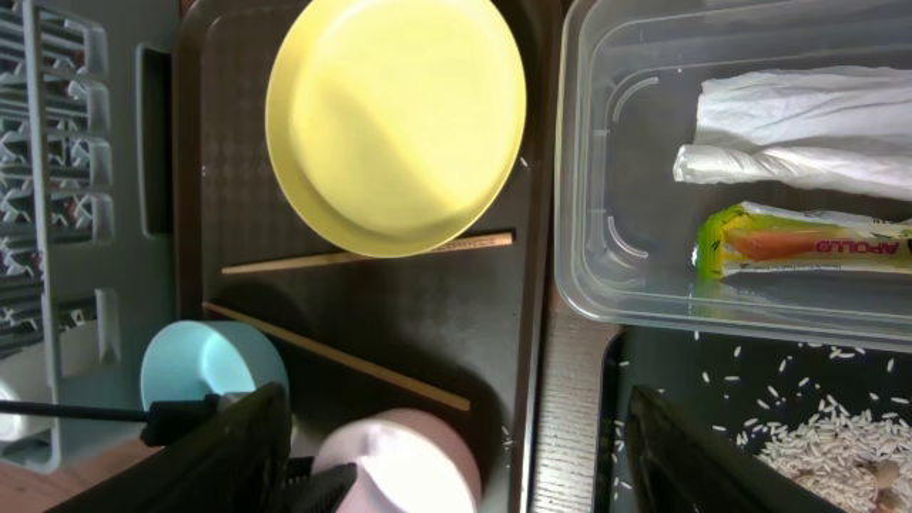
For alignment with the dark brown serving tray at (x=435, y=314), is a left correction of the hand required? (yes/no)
yes

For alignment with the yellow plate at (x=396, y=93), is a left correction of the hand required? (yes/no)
yes

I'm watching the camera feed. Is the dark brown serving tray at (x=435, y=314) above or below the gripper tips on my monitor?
above

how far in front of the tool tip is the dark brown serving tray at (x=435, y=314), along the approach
20 centimeters

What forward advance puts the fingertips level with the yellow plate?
25 centimeters

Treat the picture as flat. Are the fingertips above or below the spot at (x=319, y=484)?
above

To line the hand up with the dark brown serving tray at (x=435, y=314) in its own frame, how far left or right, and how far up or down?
left by 1 centimeter, down by 10 centimeters

